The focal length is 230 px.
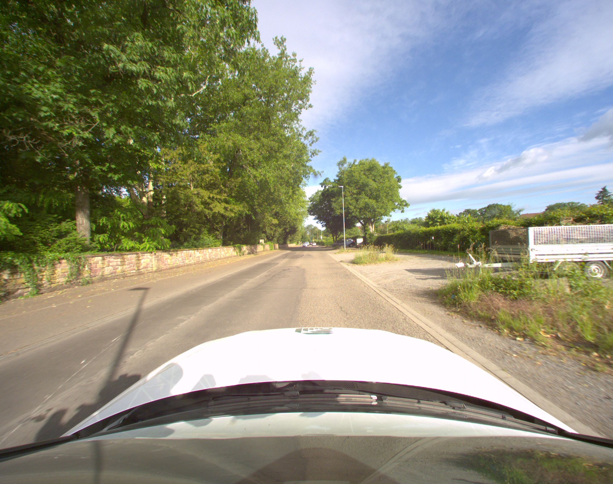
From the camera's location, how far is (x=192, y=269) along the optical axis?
14017 mm

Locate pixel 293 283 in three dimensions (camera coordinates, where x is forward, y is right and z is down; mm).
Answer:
(8403, -638, 1563)

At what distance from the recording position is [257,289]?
293 inches

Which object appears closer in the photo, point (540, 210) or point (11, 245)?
point (11, 245)

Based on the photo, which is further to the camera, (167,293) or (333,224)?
(333,224)

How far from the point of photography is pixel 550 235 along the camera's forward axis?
6159 mm

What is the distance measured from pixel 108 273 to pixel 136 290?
3937 mm

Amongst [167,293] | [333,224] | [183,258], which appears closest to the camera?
[167,293]

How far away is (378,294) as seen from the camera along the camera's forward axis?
641 cm

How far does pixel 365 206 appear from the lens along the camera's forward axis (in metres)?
31.1

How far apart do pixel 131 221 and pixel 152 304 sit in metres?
8.86

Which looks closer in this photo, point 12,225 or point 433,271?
point 12,225

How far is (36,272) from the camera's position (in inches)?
291

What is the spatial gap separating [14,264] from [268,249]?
3969cm

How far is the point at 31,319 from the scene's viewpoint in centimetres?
483

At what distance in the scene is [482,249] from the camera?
4.98 m

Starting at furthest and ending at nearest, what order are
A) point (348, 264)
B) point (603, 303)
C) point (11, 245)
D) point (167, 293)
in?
point (348, 264) > point (11, 245) > point (167, 293) > point (603, 303)

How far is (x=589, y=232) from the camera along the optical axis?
243 inches

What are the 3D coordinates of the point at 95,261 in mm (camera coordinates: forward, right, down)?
(9483, -8893, 869)

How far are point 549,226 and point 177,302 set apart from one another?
10110mm

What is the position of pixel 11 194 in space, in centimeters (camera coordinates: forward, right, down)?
(803, -1047, -161)

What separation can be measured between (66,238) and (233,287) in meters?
7.29

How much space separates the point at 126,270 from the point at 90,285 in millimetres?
2155
